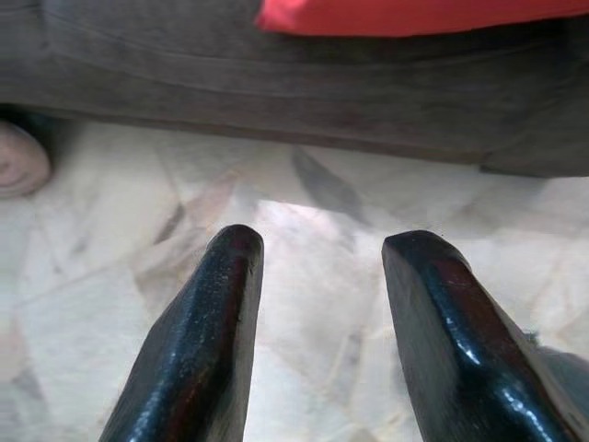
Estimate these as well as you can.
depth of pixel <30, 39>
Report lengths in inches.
15.9 inches
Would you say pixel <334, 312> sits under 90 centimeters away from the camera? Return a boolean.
True
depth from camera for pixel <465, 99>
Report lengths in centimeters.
33.2 centimeters
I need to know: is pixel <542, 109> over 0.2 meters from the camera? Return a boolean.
True
